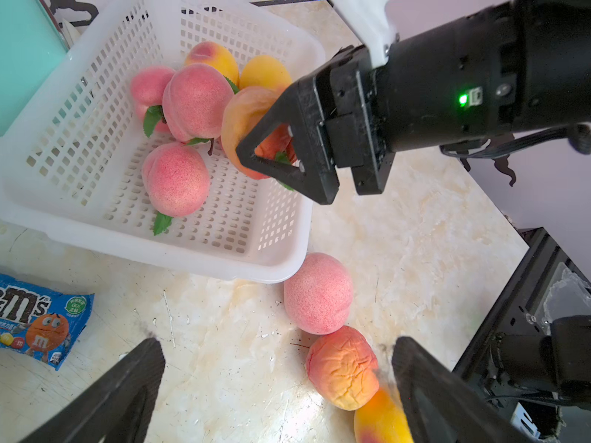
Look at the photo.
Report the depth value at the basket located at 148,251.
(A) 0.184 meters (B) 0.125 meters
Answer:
(A)
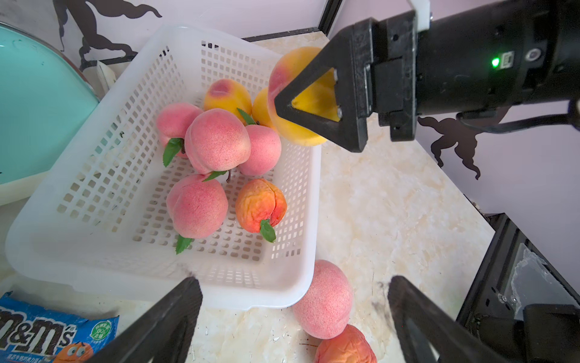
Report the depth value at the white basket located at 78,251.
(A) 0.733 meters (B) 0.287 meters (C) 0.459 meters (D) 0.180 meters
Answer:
(D)
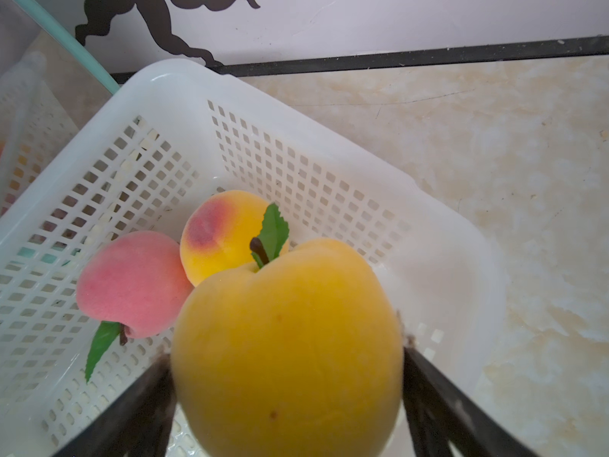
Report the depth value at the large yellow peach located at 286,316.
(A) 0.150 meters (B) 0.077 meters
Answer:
(B)
